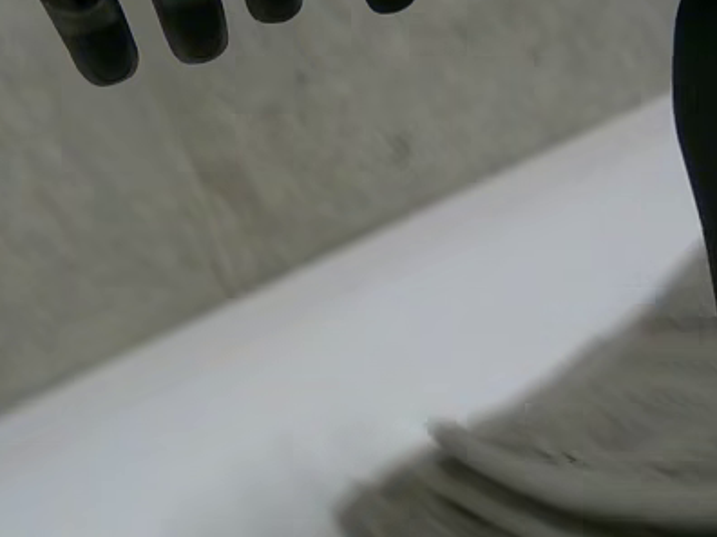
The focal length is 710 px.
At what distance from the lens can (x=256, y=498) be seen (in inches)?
13.37

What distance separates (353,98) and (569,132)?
0.904 feet

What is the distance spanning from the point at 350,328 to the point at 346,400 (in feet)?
0.339

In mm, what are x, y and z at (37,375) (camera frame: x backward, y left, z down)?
(-608, 265, 89)

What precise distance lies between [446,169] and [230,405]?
0.400 meters

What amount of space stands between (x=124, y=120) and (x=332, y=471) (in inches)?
15.77

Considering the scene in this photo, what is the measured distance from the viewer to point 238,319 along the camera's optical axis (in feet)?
2.006

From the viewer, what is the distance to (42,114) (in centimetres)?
59.1

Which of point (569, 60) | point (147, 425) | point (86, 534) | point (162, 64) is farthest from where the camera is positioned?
point (569, 60)

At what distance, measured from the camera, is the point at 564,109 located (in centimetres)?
81.1

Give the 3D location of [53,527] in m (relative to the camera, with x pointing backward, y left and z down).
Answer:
(-0.377, 0.156, 0.134)

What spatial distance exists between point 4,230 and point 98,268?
0.077 metres

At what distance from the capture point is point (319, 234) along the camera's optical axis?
70.1 cm

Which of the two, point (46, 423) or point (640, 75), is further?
point (640, 75)

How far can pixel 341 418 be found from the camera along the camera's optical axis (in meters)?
0.383

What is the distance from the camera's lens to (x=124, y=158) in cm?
62.0

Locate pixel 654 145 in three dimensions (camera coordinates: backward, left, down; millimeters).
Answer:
(-658, -283, -118)

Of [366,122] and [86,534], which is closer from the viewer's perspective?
[86,534]

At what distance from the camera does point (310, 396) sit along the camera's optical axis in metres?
0.417

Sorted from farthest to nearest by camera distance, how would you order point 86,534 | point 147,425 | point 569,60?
point 569,60 > point 147,425 > point 86,534

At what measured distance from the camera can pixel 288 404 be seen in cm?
42.0

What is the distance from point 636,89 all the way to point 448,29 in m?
0.278

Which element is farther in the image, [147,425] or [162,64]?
[162,64]
